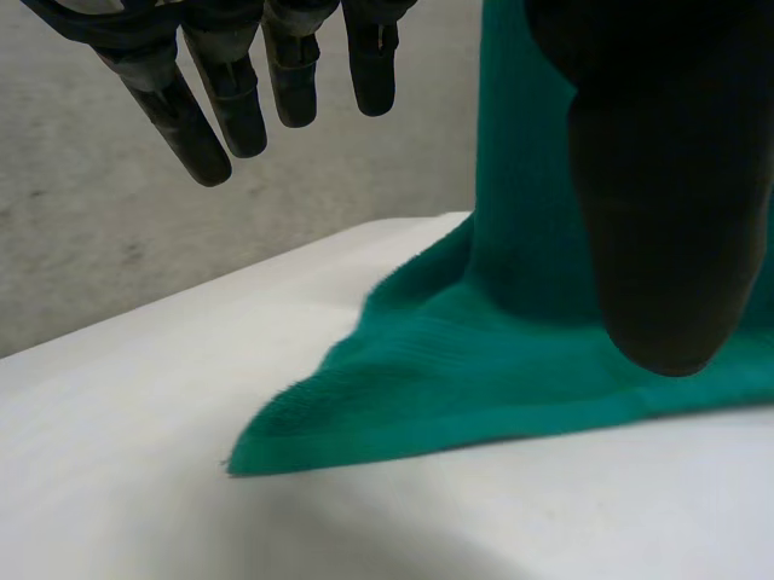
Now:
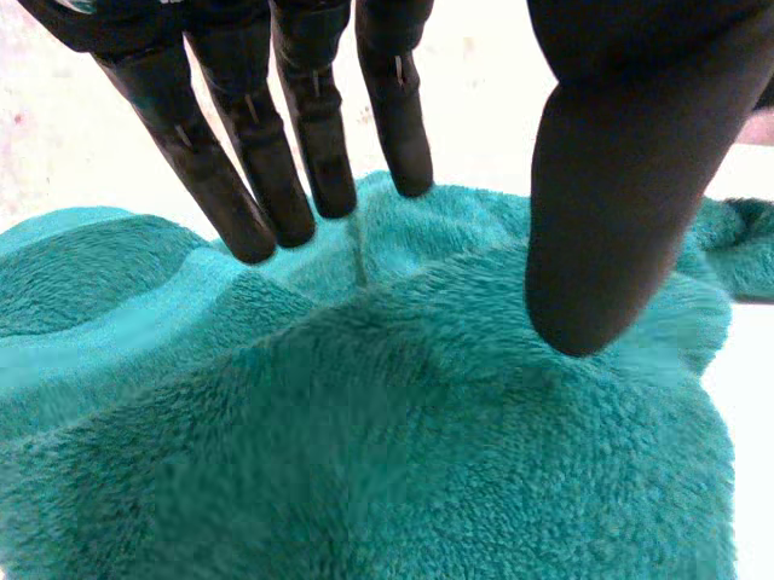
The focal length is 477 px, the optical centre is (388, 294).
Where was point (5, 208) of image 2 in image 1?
out of view
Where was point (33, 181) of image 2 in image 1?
out of view
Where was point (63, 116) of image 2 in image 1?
out of view
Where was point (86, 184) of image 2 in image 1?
out of view
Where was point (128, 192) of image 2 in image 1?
out of view
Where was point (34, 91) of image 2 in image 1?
out of view
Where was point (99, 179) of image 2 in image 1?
out of view
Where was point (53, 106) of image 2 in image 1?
out of view
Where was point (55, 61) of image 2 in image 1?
out of view
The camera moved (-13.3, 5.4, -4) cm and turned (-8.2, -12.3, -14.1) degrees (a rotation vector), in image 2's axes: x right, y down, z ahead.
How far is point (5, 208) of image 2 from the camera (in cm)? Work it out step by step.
Same point in image 1: out of view, so can't triangulate
Depth by eye ≈ 52.7 cm
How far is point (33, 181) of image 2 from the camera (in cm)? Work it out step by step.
Same point in image 1: out of view, so can't triangulate
Depth by eye ≈ 53.0 cm
